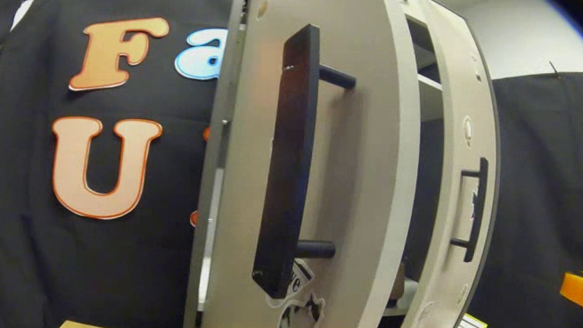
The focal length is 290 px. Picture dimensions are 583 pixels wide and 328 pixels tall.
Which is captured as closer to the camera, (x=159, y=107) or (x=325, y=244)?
(x=325, y=244)

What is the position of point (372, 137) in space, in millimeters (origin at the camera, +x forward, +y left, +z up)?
(137, -40, 16)

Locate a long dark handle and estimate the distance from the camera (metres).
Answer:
(285, 161), 0.146 metres

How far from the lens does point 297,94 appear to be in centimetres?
14.9

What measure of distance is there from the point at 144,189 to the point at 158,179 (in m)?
0.05

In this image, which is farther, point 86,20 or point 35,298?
point 86,20

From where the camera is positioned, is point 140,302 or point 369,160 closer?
point 369,160

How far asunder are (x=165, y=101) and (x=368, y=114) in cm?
71.2

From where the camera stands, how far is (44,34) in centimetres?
62.3

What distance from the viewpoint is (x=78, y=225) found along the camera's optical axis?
1.985ft

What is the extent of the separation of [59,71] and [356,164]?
943 mm

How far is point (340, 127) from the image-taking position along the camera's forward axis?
0.16 m

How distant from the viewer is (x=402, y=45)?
0.13 m

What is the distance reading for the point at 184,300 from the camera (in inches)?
27.63

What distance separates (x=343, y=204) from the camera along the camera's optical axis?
14.6 centimetres

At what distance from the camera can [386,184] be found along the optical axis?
0.405 ft

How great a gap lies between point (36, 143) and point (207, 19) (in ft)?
2.34

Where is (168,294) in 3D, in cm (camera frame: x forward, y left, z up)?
(68.5, 34.8, -42.7)
